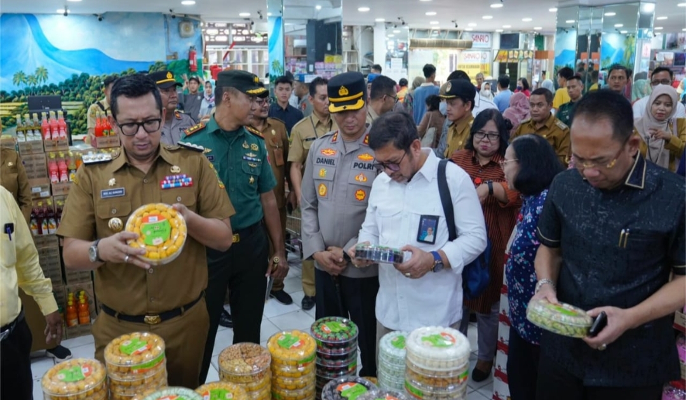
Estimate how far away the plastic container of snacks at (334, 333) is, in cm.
179.0
